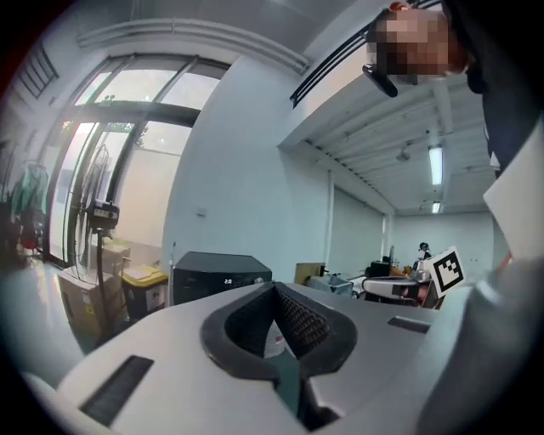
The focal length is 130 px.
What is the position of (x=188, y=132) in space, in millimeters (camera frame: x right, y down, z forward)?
(-1242, -1282, 1512)

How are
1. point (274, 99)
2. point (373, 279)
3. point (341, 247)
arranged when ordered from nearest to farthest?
point (373, 279), point (274, 99), point (341, 247)

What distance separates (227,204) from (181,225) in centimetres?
56.3

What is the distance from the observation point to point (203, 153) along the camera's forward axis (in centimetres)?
132.8

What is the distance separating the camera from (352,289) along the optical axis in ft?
5.34

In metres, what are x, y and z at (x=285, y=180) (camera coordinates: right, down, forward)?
(0.204, -0.559, 1.838)

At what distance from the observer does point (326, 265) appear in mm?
2138

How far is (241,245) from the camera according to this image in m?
1.51

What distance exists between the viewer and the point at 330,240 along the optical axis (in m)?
2.19

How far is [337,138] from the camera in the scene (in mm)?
1681

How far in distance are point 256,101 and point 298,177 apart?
1471 millimetres

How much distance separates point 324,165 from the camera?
86.97 inches

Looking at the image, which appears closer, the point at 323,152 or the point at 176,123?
the point at 176,123

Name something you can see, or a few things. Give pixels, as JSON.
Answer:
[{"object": "yellow bin", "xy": [143, 276]}]

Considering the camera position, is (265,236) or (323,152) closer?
(265,236)

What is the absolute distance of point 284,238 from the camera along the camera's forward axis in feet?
5.87

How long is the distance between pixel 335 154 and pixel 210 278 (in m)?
2.58

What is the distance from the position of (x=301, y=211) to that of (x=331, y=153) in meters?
1.27
